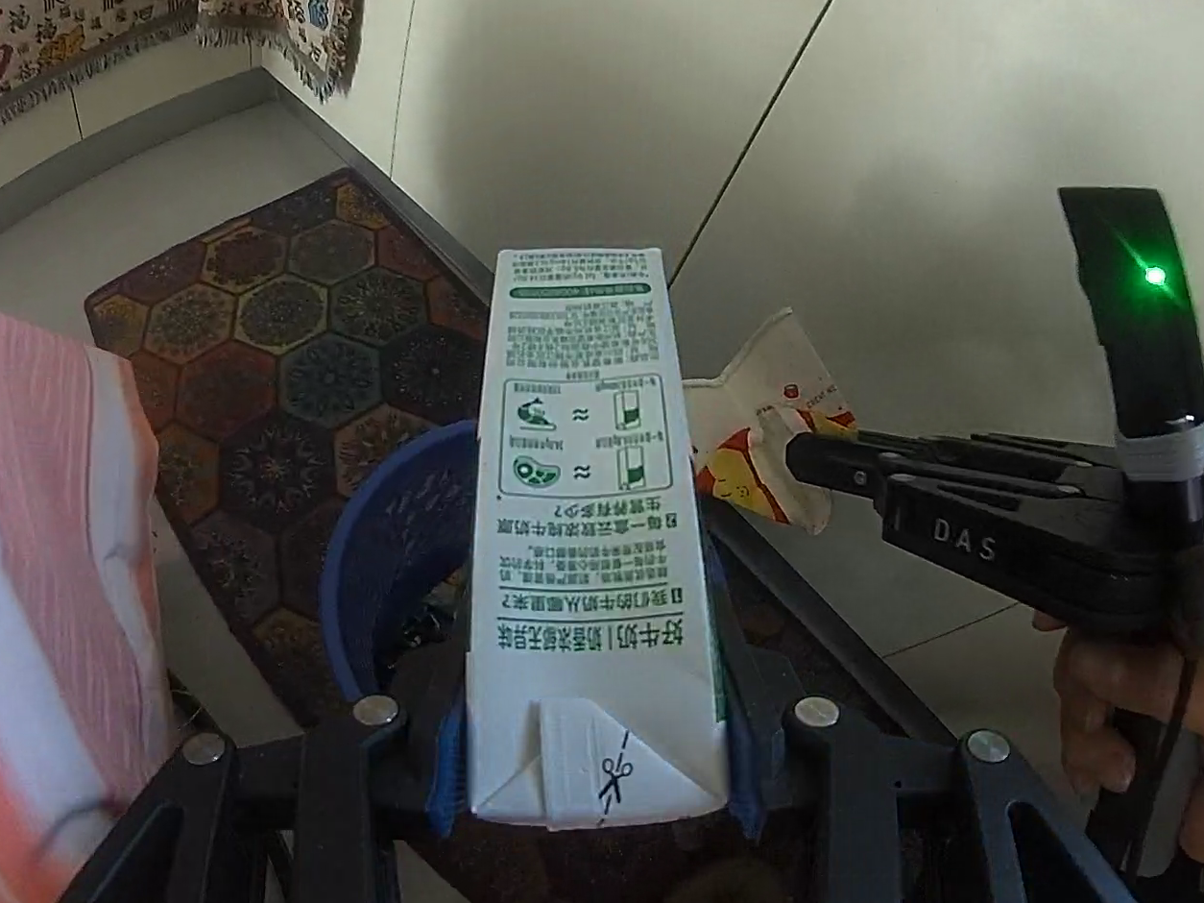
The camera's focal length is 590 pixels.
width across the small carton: 4cm
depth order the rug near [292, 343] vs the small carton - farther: the rug
